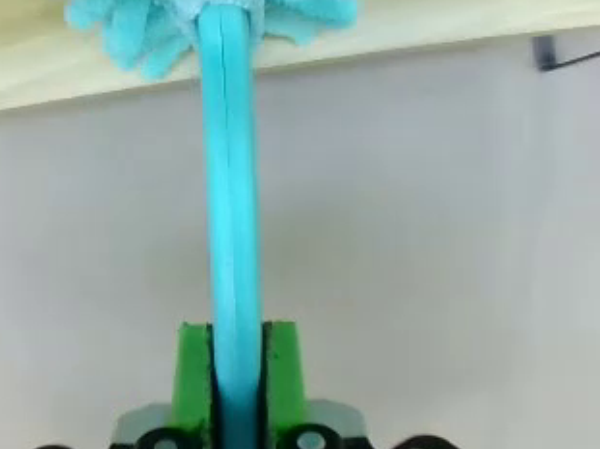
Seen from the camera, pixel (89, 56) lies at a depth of 0.197 m.
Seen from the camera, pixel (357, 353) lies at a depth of 0.379 m.
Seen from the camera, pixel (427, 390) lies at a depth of 0.383 m.
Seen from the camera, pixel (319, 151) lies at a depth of 0.363 m.
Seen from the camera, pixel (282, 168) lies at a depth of 0.364 m.
